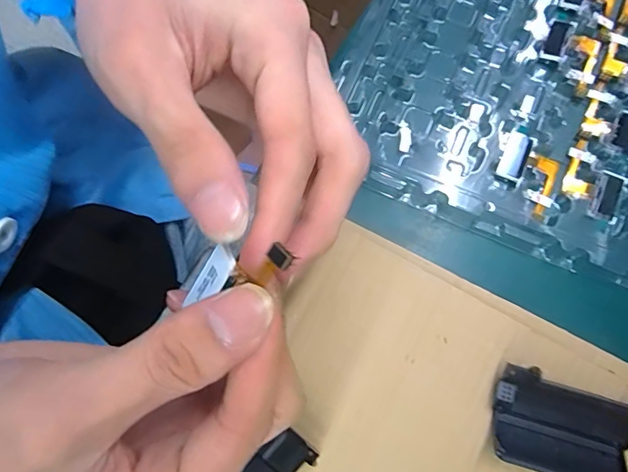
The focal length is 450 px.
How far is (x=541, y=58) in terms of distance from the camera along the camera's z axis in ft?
0.971

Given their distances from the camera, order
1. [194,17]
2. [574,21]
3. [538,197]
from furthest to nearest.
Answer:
[574,21] → [538,197] → [194,17]

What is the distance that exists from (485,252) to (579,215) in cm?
6.1

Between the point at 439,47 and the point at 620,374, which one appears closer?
the point at 620,374

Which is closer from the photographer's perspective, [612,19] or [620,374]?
[620,374]

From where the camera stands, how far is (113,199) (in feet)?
1.199

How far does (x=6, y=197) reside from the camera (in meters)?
0.253

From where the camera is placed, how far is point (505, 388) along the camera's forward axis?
0.754ft

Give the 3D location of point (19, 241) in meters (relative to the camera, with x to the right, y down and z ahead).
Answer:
(-0.175, 0.003, 0.274)

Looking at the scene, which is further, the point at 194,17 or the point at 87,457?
the point at 194,17

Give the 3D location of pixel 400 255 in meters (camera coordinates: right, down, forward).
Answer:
(0.050, 0.011, 0.262)

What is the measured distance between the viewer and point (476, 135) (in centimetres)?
28.7

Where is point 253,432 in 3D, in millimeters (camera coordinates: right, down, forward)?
(-18, 59, 134)

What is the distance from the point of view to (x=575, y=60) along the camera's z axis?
29.6 cm

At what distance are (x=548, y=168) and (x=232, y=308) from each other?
23.5cm

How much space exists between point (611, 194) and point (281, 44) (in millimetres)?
234

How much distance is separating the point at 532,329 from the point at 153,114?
221 mm

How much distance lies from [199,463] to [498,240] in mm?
212

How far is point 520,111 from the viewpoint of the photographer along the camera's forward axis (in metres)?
0.291

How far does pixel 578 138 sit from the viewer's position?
285mm

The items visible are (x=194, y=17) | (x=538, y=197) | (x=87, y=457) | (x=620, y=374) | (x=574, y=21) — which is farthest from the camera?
(x=574, y=21)

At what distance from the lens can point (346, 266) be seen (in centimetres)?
26.1
